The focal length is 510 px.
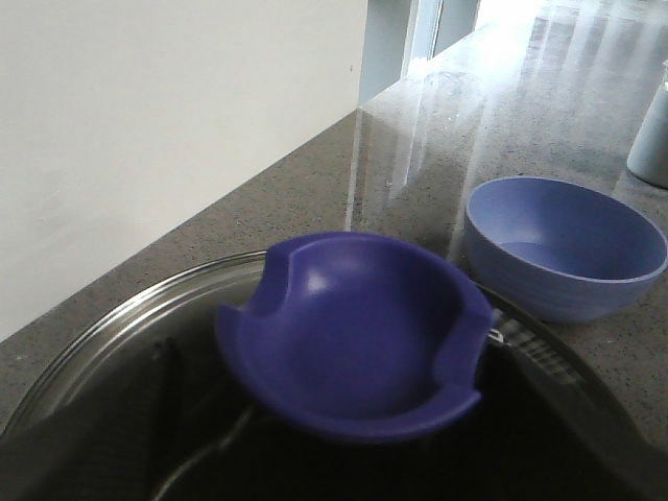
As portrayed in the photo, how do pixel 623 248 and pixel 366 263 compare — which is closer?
pixel 366 263

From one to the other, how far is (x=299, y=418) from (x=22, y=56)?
0.971ft

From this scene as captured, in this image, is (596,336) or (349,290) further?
(596,336)

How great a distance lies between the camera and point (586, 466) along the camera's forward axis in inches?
2.86

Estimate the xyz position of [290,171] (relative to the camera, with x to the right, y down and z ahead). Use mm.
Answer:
(-48, -64, 564)

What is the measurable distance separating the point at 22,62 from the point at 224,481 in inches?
10.44

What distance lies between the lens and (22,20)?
289 millimetres

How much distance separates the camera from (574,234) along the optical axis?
0.455 metres

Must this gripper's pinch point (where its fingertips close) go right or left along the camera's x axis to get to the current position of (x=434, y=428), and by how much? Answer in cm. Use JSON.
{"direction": "right", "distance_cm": 1.9}

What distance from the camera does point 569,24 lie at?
53.06 inches

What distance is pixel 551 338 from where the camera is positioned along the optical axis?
0.538ft

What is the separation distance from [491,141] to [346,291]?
60.0 cm

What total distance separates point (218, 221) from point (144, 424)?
38.6 cm

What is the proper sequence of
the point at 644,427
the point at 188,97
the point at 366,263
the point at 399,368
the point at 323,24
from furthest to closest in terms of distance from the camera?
the point at 323,24 → the point at 188,97 → the point at 644,427 → the point at 366,263 → the point at 399,368

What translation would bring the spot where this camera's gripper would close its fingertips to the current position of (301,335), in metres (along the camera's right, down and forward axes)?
(-0.007, -0.008, 0.005)

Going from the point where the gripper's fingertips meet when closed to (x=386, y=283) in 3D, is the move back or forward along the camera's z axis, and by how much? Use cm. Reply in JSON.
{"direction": "forward", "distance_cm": 1.8}

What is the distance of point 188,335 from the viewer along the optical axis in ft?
0.580

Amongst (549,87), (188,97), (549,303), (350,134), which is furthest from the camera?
(549,87)

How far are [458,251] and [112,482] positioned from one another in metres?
0.412

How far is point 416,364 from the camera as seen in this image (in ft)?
0.377

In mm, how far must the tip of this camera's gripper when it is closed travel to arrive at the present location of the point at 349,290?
24

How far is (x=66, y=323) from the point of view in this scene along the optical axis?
13.90 inches

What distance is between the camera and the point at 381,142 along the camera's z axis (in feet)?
2.120

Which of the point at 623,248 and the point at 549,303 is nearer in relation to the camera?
the point at 549,303

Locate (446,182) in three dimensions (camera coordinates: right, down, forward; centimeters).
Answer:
(12.5, -5.3, 57.7)

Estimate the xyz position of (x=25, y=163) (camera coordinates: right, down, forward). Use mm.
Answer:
(-189, -41, 317)

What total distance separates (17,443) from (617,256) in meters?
0.444
